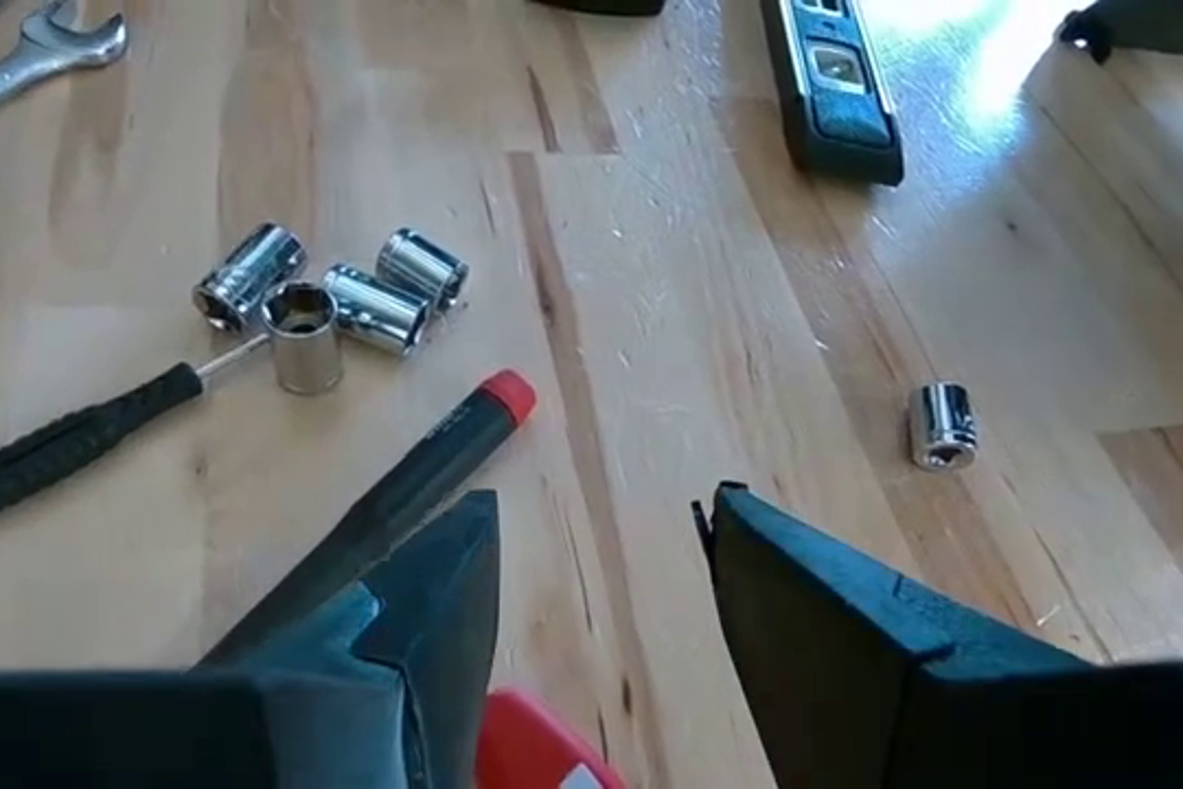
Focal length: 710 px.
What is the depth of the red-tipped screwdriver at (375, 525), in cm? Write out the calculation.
Physical span ≈ 8.6 cm
Opposite edges: (243, 654), (525, 382)
Span in pixels = √((525 - 243)² + (654 - 382)²) = 392 px
Distance = focal length × physical span / span in pixels = 710 × 8.6 / 392 = 15.6 cm
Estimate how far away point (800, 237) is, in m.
0.248
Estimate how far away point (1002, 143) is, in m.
0.305
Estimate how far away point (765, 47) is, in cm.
30.8
